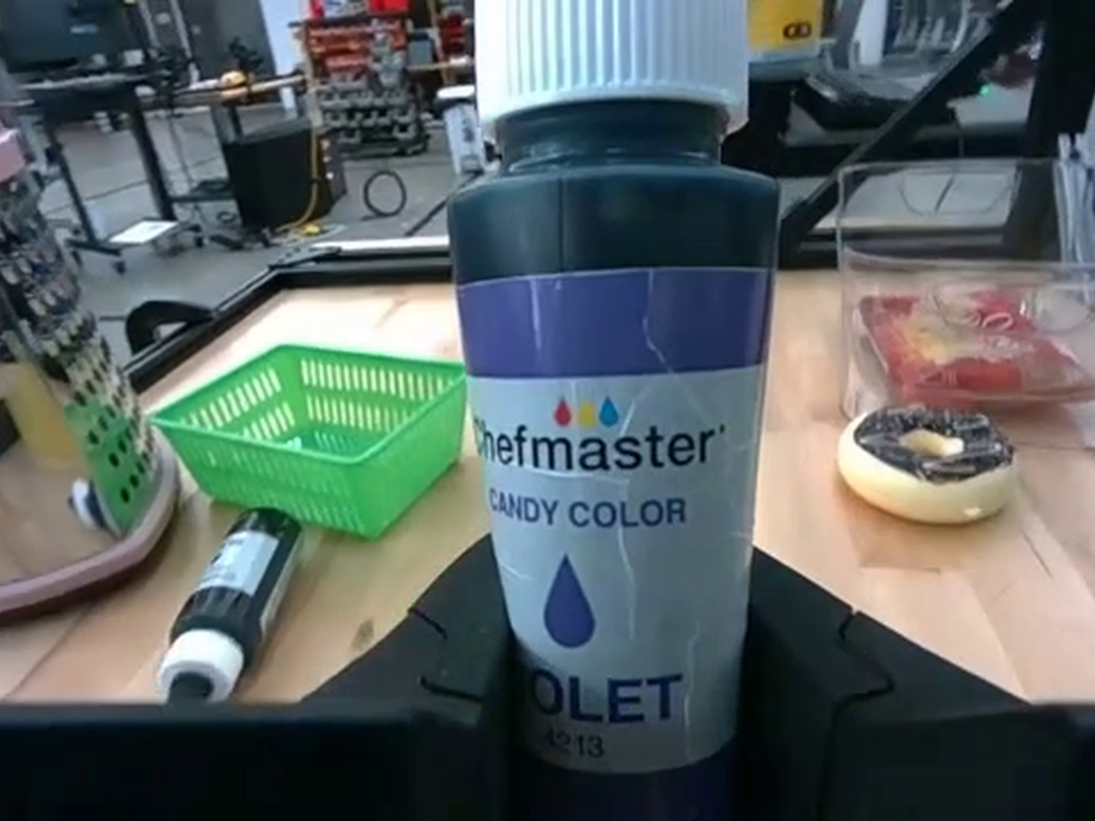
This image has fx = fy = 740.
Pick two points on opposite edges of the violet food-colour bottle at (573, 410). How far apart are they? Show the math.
Physical span ~ 2.6 cm
Edge pixels: (473, 410), (760, 410)
Span in the image = 760 - 473 = 287 px
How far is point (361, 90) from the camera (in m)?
4.90
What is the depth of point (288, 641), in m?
0.32
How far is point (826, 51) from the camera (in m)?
1.02
